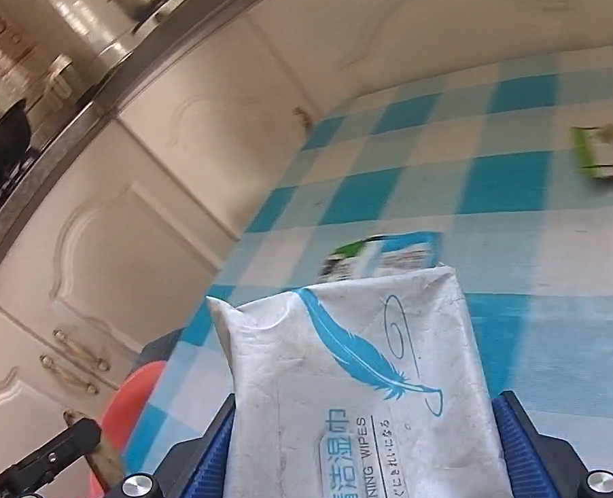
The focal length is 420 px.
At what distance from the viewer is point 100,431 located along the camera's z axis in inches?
8.96

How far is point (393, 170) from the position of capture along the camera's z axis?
31.3 cm

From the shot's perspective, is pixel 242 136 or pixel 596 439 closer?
pixel 596 439

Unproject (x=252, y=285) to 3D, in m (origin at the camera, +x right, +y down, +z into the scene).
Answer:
(-0.041, 0.027, 0.317)

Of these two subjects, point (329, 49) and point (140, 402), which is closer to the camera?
point (329, 49)

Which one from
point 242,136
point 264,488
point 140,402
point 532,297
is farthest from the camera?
point 242,136

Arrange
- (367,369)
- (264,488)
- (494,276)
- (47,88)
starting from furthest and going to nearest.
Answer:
(47,88) → (494,276) → (367,369) → (264,488)

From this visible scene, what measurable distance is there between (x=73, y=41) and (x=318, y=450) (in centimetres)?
121.1

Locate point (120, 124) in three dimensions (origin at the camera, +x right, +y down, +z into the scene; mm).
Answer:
(-372, -249, 747)

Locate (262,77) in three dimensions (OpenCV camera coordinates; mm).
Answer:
(-63, -223, 515)

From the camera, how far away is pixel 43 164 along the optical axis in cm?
62.2

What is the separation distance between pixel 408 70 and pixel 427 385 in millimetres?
392

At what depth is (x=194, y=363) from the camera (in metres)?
0.297

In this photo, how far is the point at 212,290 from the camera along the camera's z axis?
1.150ft

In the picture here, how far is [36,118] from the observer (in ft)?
3.138

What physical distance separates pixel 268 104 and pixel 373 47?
186 millimetres

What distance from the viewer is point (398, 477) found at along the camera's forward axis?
8.9 centimetres

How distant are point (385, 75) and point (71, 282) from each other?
620mm

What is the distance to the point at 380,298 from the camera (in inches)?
5.06

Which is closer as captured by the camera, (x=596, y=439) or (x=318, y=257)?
(x=596, y=439)

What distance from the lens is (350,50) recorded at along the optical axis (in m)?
0.425

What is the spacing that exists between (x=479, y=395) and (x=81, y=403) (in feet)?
2.560

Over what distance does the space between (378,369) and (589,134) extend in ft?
0.690
